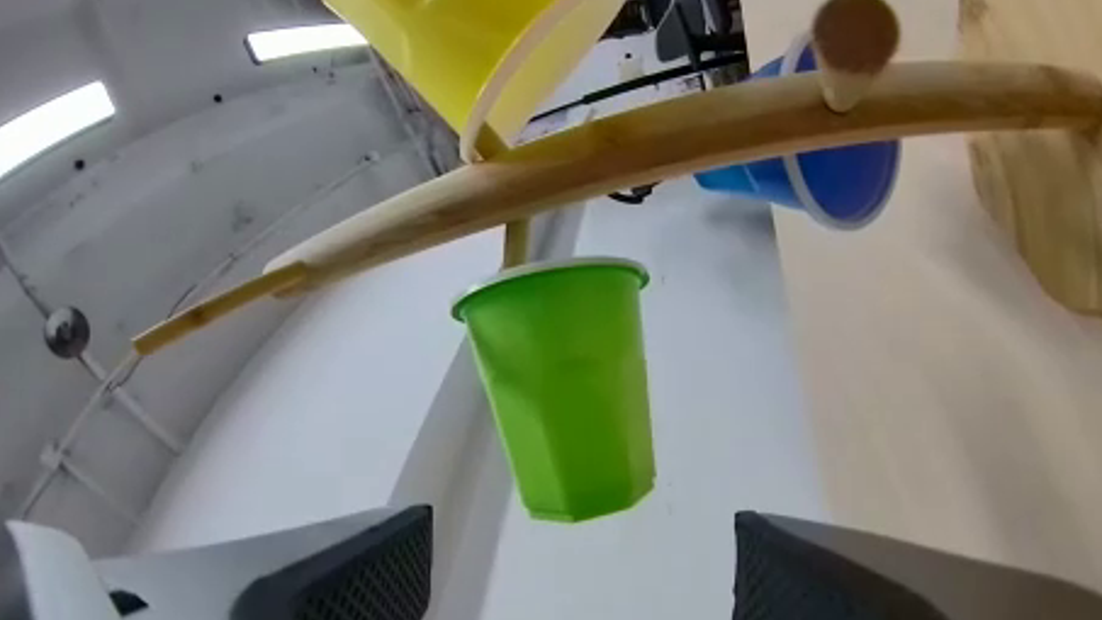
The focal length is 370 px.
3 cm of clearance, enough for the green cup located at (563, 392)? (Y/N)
N

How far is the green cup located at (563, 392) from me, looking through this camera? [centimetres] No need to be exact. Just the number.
10

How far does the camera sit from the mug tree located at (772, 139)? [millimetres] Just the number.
80

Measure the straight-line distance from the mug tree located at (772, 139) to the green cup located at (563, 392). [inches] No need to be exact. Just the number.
3

